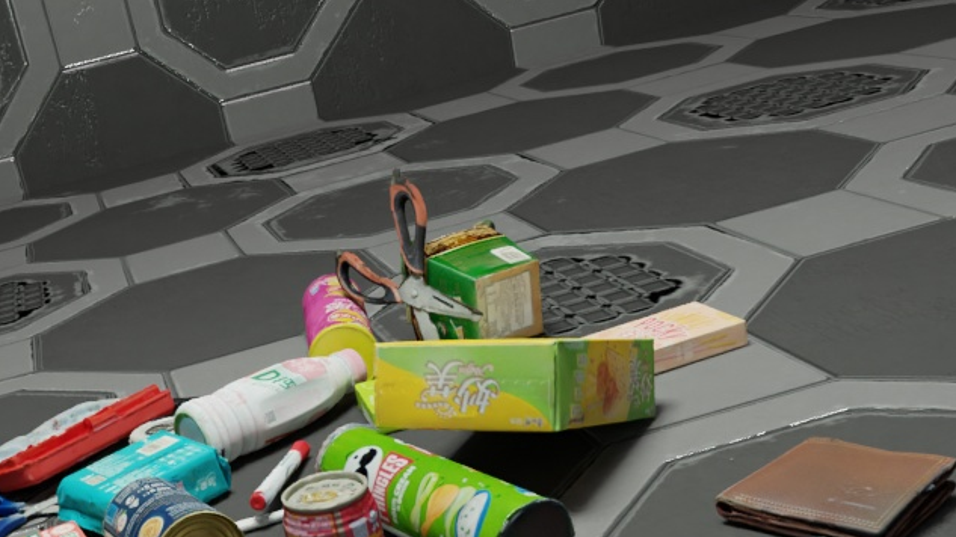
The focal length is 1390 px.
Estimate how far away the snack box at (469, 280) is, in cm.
139.5
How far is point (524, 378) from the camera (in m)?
1.08
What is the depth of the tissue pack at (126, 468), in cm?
119.6
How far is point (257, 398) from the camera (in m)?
1.26
